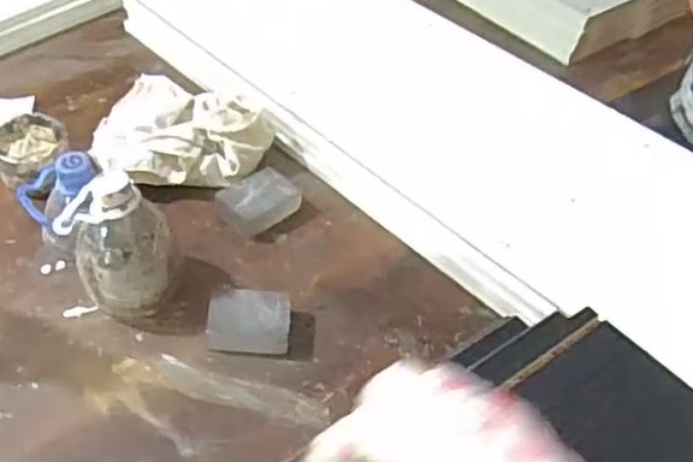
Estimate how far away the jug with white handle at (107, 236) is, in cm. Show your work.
Endpoints: (74, 197), (166, 299)
True size ≈ 11.7 cm
Size in pixels = √((166 − 74)² + (299 − 197)²) = 137 px
Focal length ≈ 740 px
Distance from the camera = focal length × true size / size in pixels = 740 × 11.7 / 137 = 63.2 cm
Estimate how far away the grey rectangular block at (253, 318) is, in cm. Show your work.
Endpoints: (206, 322), (290, 322)
True size ≈ 7.3 cm
Size in pixels = 290 − 206 = 84 px
Distance from the camera = focal length × true size / size in pixels = 740 × 7.3 / 84 = 64.3 cm
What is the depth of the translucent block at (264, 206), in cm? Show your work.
Endpoints: (226, 219), (295, 184)
True size ≈ 7.7 cm
Size in pixels = √((295 − 226)² + (219 − 184)²) = 77 px
Distance from the camera = focal length × true size / size in pixels = 740 × 7.7 / 77 = 74.0 cm
